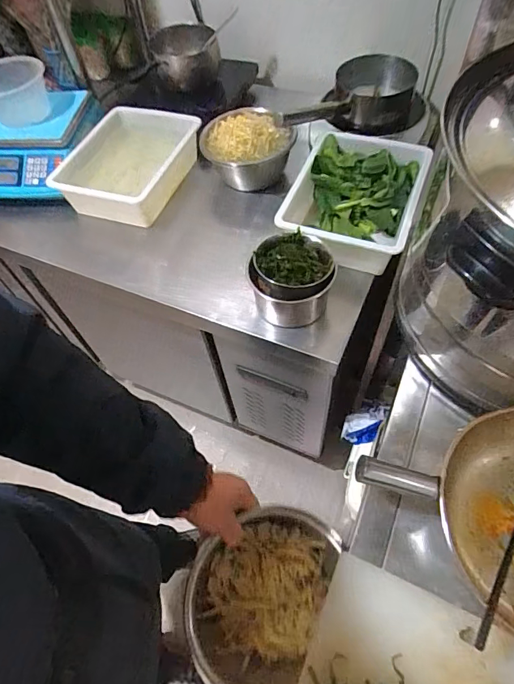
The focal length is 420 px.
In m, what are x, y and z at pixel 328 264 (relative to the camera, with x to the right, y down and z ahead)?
(0.123, -0.134, 0.731)

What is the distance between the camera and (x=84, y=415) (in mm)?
387

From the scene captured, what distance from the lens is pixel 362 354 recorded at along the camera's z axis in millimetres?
1146

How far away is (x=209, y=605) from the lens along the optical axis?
22.13 inches

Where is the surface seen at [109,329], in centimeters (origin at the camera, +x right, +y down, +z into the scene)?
(-36.3, -3.1, 103.7)

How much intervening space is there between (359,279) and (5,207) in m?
0.839

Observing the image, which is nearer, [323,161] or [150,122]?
[323,161]

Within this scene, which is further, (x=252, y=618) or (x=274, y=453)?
(x=274, y=453)

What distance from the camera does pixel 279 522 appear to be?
0.587m

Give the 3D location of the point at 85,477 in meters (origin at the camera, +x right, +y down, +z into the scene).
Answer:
(-0.172, 0.136, 0.422)

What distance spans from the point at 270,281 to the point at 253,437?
91.7cm

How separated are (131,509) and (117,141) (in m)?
0.974

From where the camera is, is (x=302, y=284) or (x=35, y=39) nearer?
(x=302, y=284)

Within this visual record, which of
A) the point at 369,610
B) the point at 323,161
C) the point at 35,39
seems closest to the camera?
the point at 369,610

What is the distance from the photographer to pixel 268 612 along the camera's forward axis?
54.7 cm

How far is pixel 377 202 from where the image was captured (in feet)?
2.750

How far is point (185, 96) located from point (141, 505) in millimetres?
1039

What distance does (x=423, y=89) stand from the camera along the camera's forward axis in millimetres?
1051

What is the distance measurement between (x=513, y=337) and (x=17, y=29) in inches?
59.79

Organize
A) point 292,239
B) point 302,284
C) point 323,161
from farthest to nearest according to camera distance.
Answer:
point 323,161 → point 292,239 → point 302,284

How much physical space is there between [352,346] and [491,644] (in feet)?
2.488

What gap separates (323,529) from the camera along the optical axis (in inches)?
21.33

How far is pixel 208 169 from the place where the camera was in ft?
3.178
